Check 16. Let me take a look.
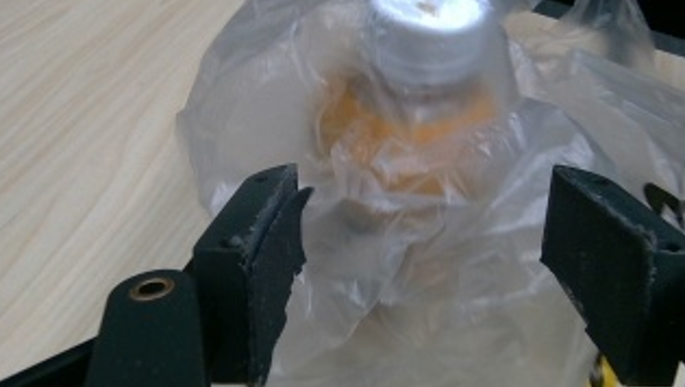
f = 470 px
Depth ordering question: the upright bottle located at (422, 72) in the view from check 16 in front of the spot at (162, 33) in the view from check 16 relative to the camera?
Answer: yes
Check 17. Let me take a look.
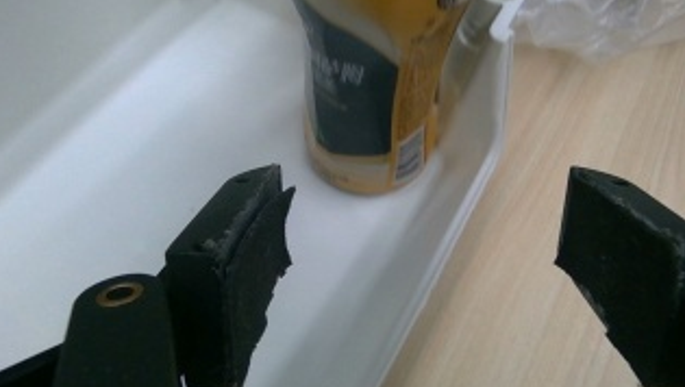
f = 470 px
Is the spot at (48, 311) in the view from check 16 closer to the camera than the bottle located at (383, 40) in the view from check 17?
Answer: no
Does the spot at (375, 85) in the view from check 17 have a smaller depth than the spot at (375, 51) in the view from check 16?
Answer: no
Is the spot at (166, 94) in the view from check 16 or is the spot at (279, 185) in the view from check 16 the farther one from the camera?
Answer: spot at (166, 94) in the view from check 16
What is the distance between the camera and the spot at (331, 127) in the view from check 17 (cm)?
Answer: 17.9
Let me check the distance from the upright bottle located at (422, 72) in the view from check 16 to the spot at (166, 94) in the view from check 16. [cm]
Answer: 24.9
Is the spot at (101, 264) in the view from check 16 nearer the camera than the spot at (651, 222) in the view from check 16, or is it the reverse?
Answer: spot at (651, 222) in the view from check 16
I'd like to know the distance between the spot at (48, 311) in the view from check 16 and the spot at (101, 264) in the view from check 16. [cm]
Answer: 2.9
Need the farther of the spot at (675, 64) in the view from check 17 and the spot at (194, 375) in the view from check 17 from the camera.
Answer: spot at (675, 64) in the view from check 17
